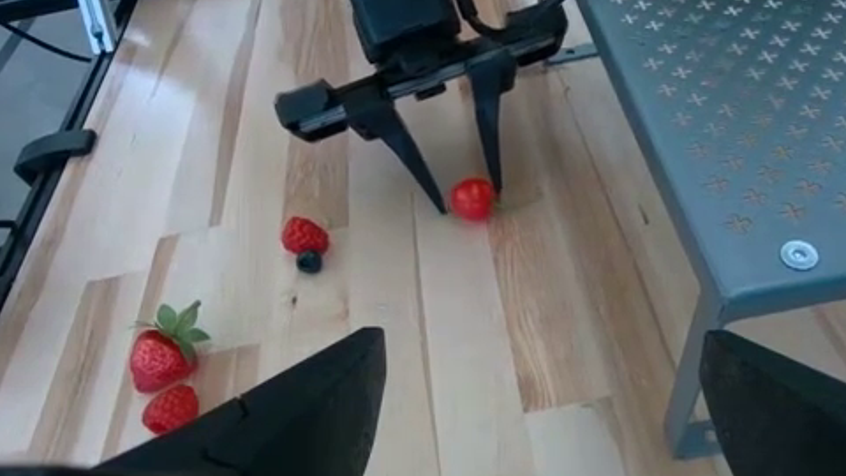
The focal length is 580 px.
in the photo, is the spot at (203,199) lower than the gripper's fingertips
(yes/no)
no
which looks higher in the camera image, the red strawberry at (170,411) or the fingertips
the fingertips
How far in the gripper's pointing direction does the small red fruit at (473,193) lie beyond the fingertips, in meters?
approx. 0.239 m
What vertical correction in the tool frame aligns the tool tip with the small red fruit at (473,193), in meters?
down by 0.031 m
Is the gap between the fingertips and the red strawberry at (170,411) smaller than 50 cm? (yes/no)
yes
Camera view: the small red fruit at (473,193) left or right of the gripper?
left
